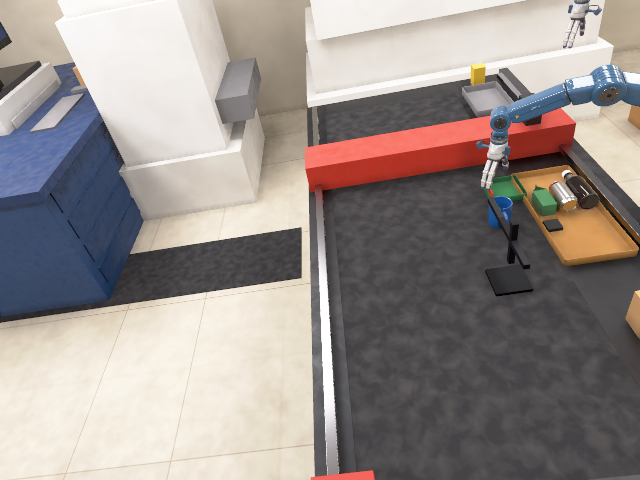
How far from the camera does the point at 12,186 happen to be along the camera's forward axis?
2.528 meters

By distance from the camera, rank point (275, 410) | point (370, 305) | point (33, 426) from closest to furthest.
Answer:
point (370, 305), point (275, 410), point (33, 426)

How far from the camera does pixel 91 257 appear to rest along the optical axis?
289.5 cm

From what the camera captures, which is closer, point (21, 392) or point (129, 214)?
point (21, 392)

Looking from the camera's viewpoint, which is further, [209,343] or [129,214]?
[129,214]

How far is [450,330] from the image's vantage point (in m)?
1.359

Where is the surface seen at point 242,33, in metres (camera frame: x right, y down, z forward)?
(-0.703, -1.873, 4.299)

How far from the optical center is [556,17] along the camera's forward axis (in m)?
3.298

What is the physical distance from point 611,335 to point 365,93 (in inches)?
104.05

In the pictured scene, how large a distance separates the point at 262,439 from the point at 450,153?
1.488 meters

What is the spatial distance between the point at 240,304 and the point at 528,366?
1870mm

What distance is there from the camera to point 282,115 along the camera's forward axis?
4.729m

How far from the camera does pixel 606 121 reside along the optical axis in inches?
142.62

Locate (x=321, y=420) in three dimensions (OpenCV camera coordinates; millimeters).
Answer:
(4, 466, 1222)

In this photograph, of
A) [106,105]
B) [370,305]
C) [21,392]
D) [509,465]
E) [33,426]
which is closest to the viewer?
[509,465]

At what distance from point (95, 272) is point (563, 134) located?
2.641 meters

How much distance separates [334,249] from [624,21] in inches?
168.79

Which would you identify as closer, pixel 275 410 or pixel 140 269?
pixel 275 410

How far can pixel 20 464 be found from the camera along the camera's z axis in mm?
2243

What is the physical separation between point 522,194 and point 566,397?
31.73 inches

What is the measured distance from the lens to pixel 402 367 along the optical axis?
4.244 feet

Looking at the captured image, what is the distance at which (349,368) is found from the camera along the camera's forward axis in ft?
4.333

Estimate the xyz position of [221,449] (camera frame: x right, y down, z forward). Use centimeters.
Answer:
(-44.2, 93.9, 212.5)
